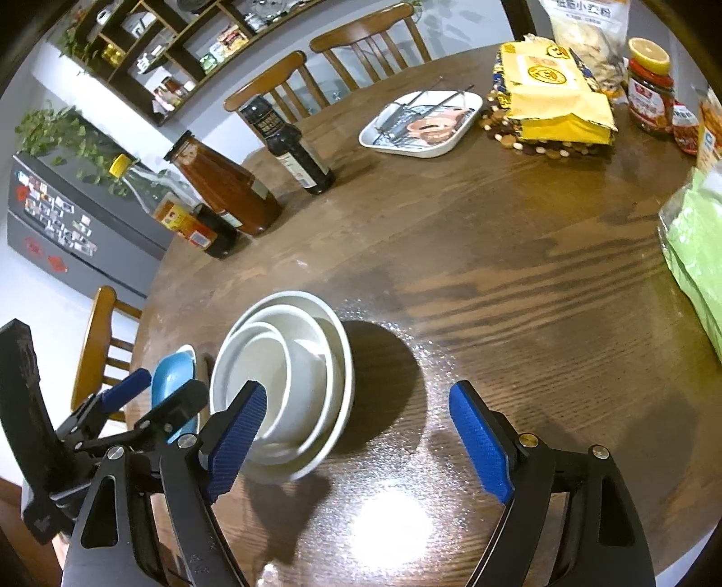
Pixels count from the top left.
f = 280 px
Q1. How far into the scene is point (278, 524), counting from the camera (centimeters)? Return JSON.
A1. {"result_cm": 18.9}

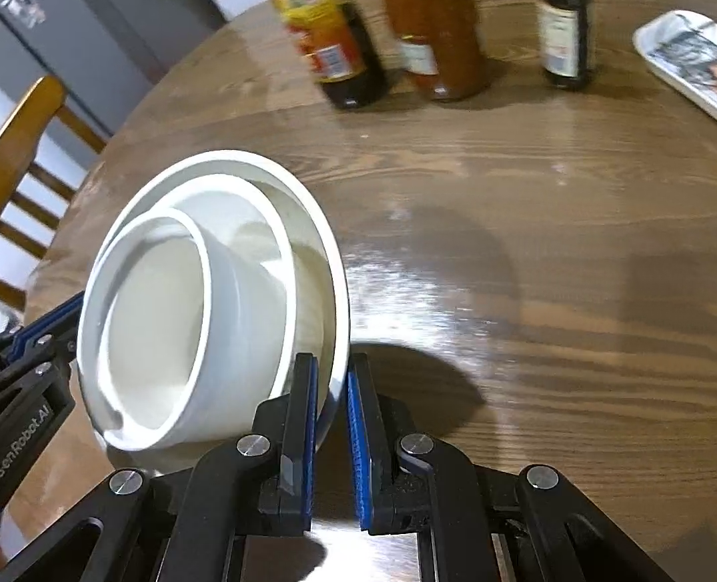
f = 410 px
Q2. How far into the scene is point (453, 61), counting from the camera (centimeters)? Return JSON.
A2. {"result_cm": 26.9}

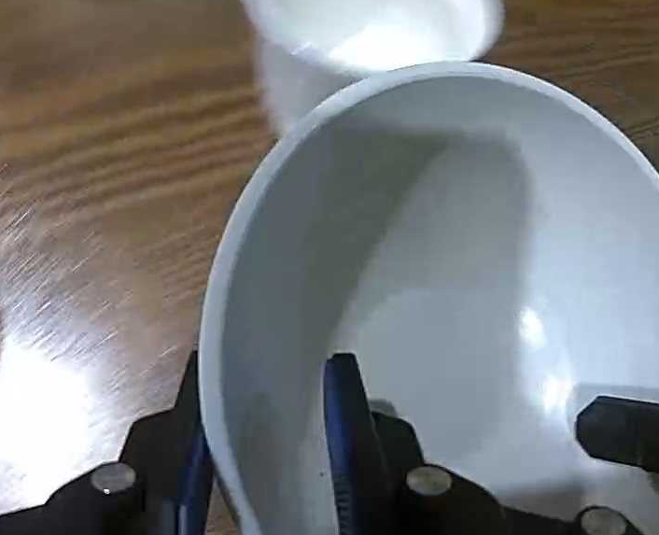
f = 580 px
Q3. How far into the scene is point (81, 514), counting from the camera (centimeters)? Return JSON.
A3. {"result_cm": 6.9}

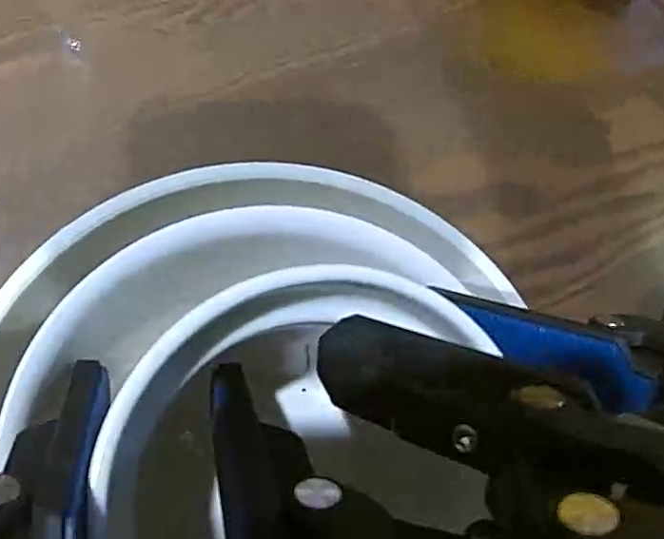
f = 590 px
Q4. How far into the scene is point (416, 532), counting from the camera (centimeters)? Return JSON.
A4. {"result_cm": 8.1}

